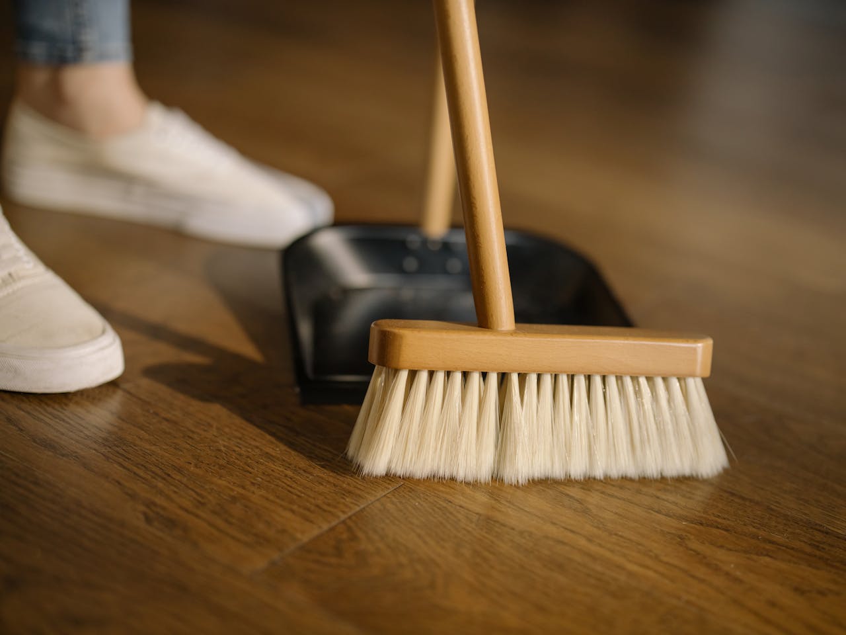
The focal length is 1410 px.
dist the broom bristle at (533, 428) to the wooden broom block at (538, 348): 6.1 cm
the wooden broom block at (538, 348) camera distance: 103.4 cm
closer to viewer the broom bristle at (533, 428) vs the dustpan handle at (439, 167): The broom bristle
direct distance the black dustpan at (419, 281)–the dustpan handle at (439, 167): 11.7 cm
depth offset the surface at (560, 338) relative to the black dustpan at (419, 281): -34.9 cm
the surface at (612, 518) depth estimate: 104.2 cm
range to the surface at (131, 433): 107.5 cm
